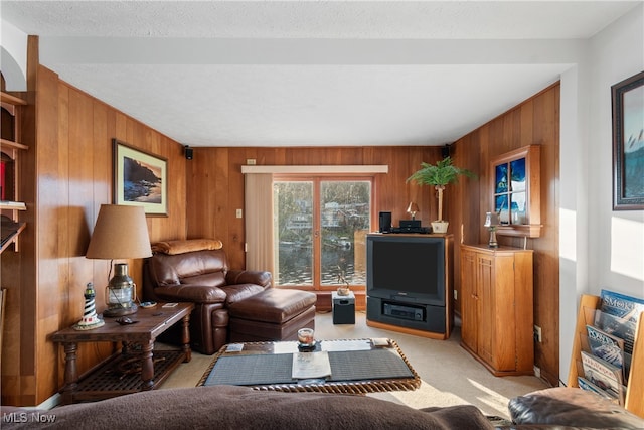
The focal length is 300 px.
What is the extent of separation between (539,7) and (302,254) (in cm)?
360

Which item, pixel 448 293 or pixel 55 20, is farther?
pixel 448 293

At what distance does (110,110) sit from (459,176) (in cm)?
395

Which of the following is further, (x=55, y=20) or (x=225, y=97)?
(x=225, y=97)

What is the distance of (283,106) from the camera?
2.78m

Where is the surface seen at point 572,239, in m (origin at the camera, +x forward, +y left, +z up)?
(2.08, -1.72, -0.17)

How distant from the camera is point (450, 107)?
112 inches

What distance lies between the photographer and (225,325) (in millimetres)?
3025

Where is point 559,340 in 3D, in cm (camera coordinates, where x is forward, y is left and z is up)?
(221, -174, -92)

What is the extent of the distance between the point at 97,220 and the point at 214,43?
1.65m

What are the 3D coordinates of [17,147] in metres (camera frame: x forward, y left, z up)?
(1.93, 1.94, 0.43)

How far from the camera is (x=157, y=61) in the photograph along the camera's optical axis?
201 cm

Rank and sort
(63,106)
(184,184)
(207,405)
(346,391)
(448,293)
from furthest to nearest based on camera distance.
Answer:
(184,184) > (448,293) > (63,106) > (346,391) > (207,405)

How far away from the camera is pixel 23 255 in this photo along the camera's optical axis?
6.51 ft

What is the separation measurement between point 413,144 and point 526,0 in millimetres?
2634

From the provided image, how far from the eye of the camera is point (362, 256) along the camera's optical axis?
4.45 metres

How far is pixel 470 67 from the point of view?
2062 mm

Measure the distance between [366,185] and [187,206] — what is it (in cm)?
260

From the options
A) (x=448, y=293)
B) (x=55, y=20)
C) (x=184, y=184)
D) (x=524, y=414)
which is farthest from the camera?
(x=184, y=184)

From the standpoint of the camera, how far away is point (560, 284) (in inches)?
86.0

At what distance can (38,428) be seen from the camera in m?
0.52

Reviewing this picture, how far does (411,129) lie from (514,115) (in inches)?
41.2

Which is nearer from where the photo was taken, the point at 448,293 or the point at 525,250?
the point at 525,250
